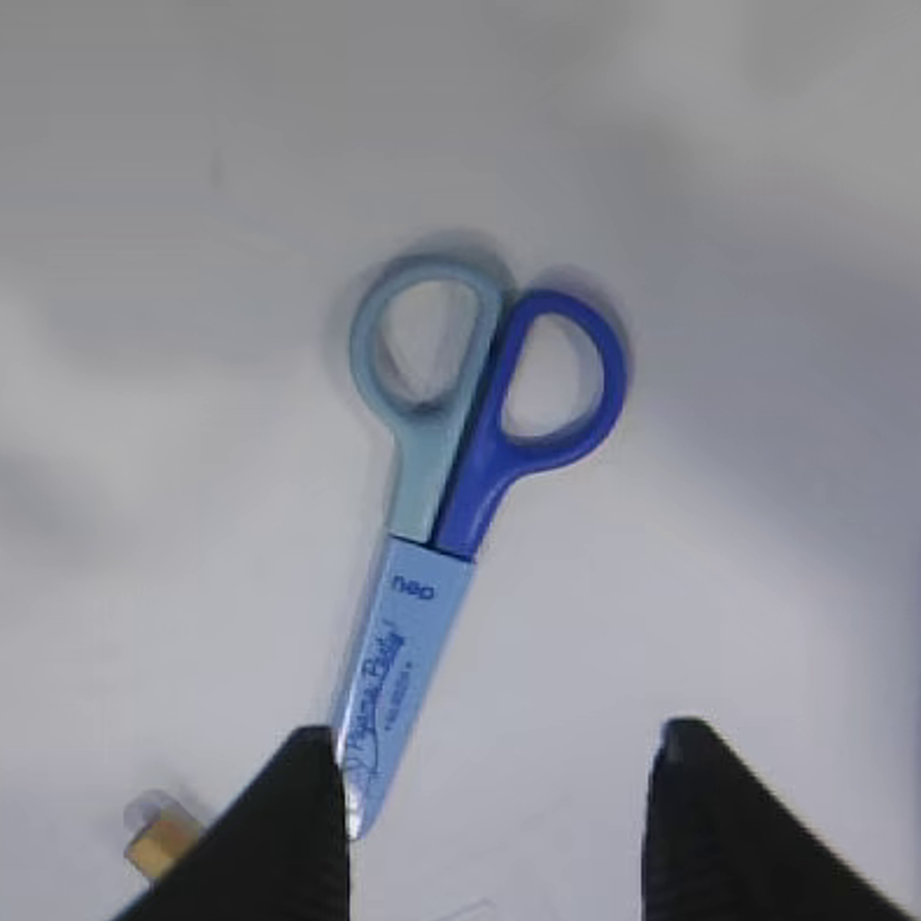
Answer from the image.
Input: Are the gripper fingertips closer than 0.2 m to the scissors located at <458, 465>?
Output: Yep
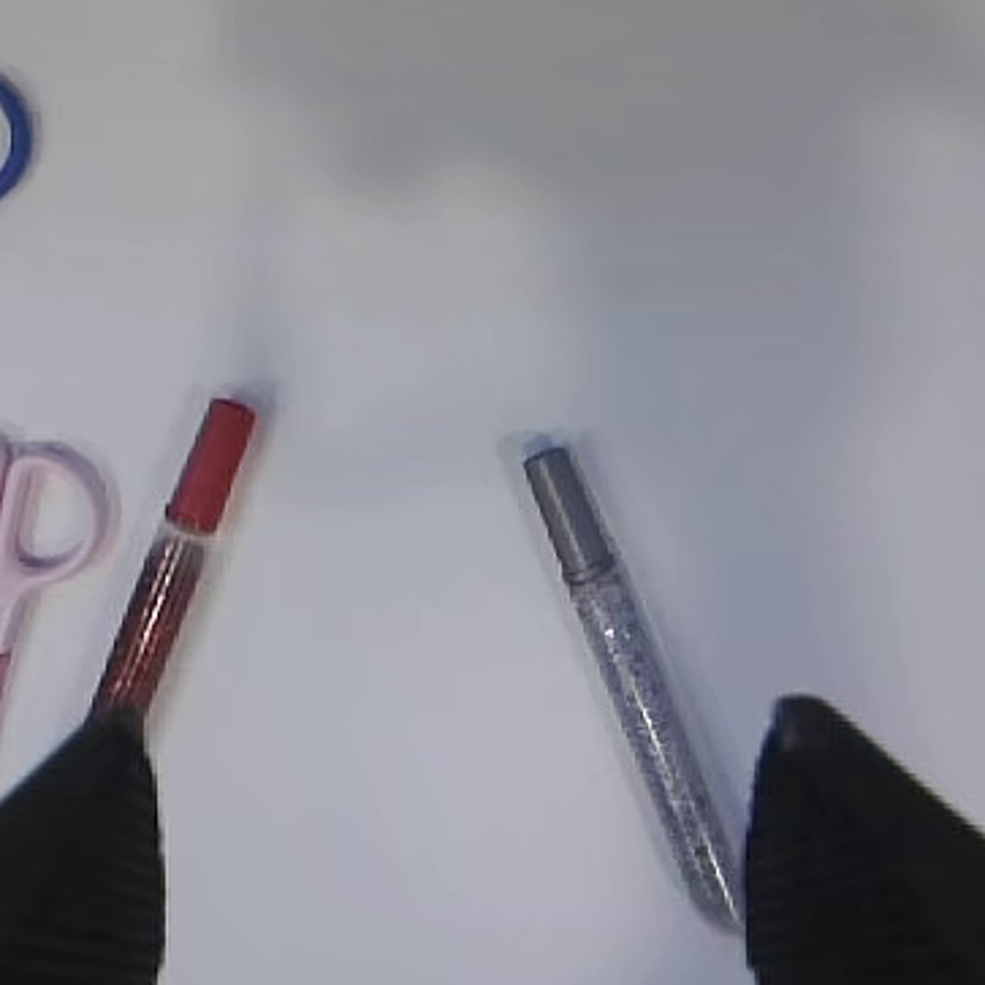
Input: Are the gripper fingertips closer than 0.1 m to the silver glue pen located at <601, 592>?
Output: Nope
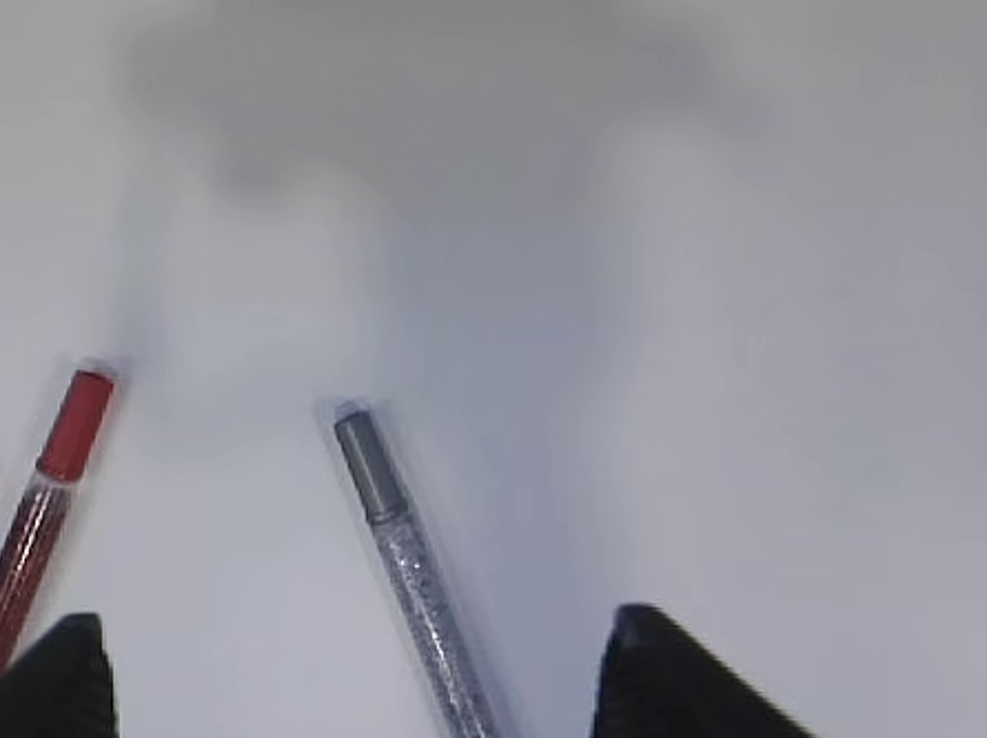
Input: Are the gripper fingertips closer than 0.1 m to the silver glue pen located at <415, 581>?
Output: Nope
